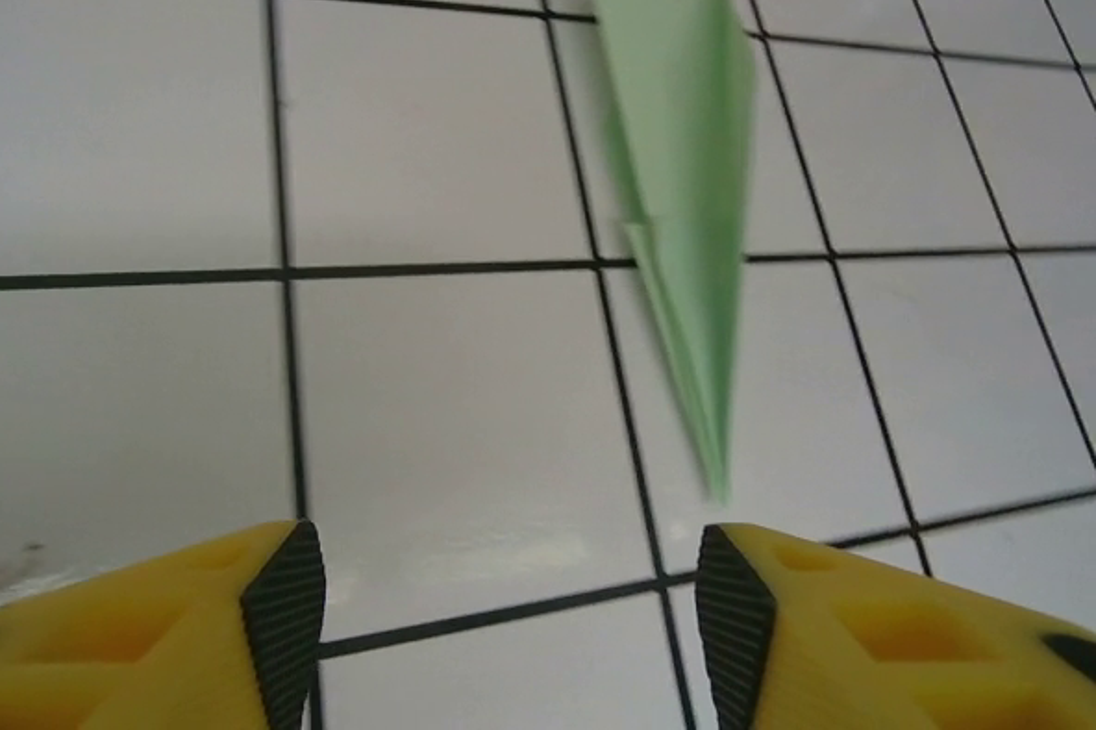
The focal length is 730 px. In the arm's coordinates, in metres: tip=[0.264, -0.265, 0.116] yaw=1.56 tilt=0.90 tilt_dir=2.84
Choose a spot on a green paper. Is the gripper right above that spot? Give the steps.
Green paper: at (674, 39)
Going straight down, the gripper lands at: (366, 570)
Error right in the image ≈ 0.107 m
Error up in the image ≈ 0.197 m
Image right, in the arm's axes = (cos(yaw), sin(yaw)) = (cos(1.56), sin(1.56)) = (0.011, 1.000)
Image up, in the arm's axes = (-sin(yaw), cos(yaw)) = (-1.000, 0.011)
Move = error right × image right + error up × image up = 0.107 × (0.011, 1.000) + 0.197 × (-1.000, 0.011) = (-0.196, 0.109) m
Goal = tip + move = (0.264, -0.265) + (-0.196, 0.109) = (0.068, -0.156) m
Distance to move = √((-0.196)² + 0.109²) = 0.224 m
Lined up (within 0.02 m)? 0.224 ≥ 0.02, so no
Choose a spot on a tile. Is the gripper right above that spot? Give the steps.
Tile: at (102, 141)
Going straight down, the gripper lands at: (366, 570)
Error right in the image ≈ -0.083 m
Error up in the image ≈ 0.112 m
Image right, in the arm's axes = (cos(yaw), sin(yaw)) = (cos(1.56), sin(1.56)) = (0.011, 1.000)
Image up, in the arm's axes = (-sin(yaw), cos(yaw)) = (-1.000, 0.011)
Move = error right × image right + error up × image up = -0.083 × (0.011, 1.000) + 0.112 × (-1.000, 0.011) = (-0.113, -0.082) m
Goal = tip + move = (0.264, -0.265) + (-0.113, -0.082) = (0.151, -0.347) m
Distance to move = √((-0.113)² + (-0.082)²) = 0.140 m
Lined up (within 0.02 m)? 0.140 ≥ 0.02, so no
